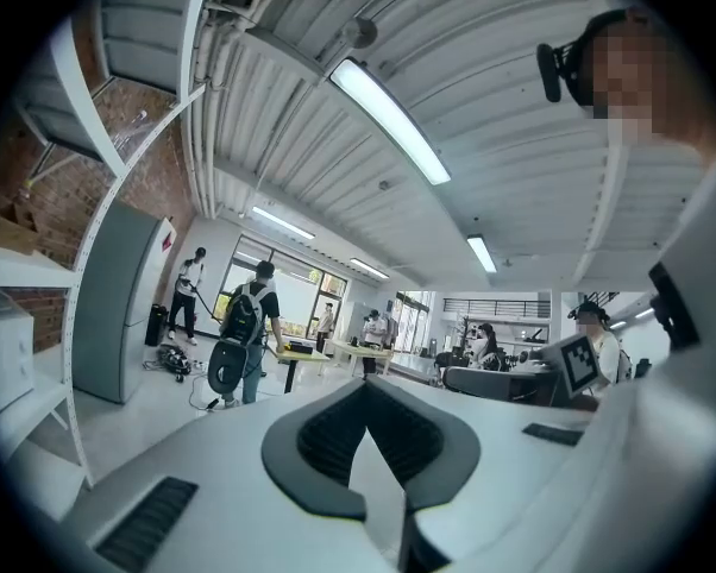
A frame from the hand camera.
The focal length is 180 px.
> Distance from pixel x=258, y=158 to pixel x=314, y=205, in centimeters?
111.4 centimeters.
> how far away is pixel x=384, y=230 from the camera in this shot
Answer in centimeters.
308.9 centimeters.
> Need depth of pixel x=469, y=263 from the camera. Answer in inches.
131.2 inches.
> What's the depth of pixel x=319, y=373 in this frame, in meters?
3.353 meters.
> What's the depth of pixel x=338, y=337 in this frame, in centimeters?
525.8 centimeters.
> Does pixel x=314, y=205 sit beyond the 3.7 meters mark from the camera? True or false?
False.
